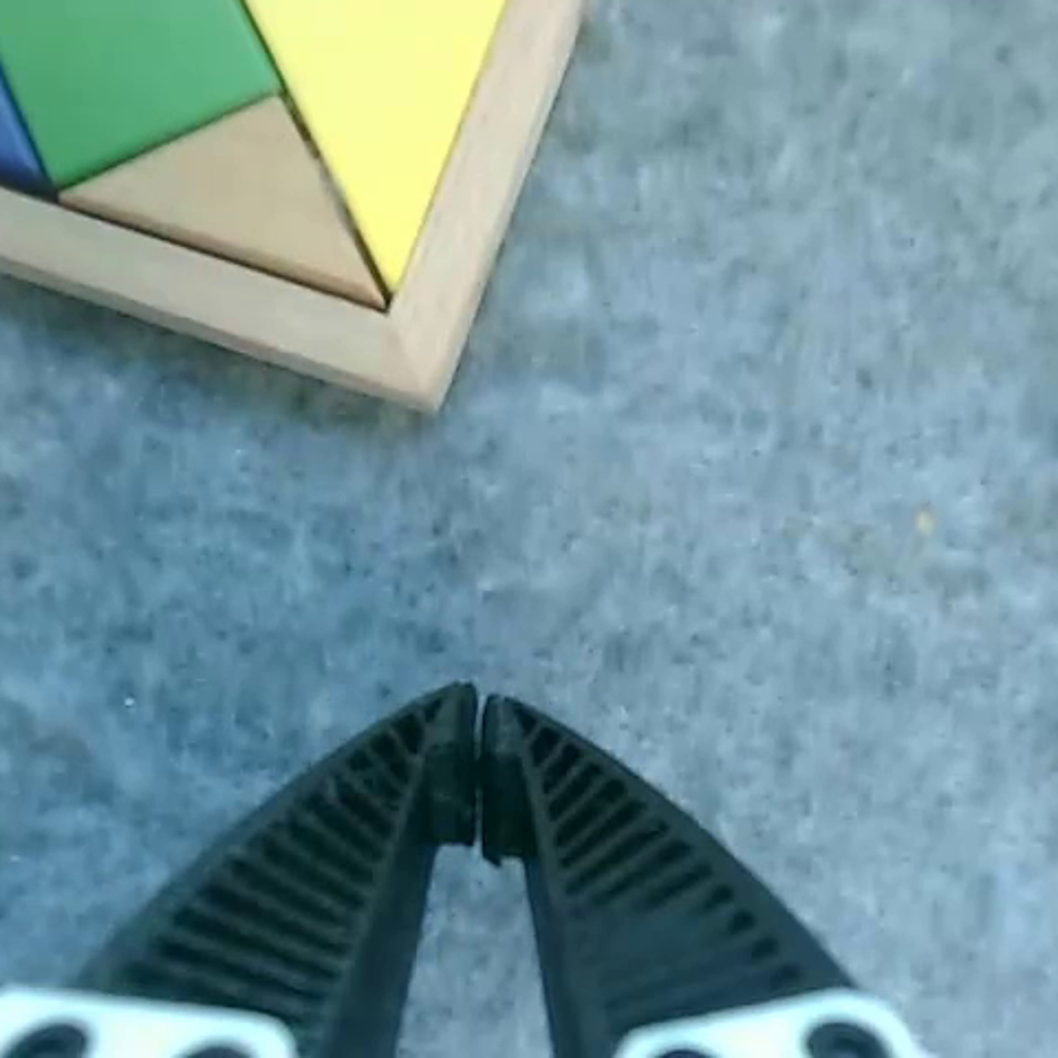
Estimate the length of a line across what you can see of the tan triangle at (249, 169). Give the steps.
Real span ~ 2.4 cm
Edges: (221, 253), (274, 96)
Apparent span = sqrt((274 - 221)**2 + (253 - 96)**2) = 166 px
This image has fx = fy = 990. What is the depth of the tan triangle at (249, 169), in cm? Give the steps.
Depth = focal length * real span / apparent span = 990 * 2.4 / 166 = 14.3 cm
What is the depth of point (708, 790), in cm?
13.6
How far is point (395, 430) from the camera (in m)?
0.144
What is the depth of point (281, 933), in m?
0.087
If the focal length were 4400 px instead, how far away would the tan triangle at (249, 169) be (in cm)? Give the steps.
Depth = focal length * real span / apparent span = 4400 * 2.4 / 166 = 63.6 cm
